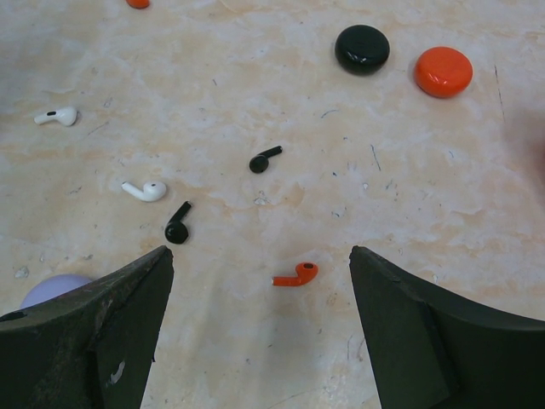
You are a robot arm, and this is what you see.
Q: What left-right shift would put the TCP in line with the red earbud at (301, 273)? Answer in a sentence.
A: To line the gripper up with the red earbud at (301, 273), it needs to move 2.3 centimetres to the right.
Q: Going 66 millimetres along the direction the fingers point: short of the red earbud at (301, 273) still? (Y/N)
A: N
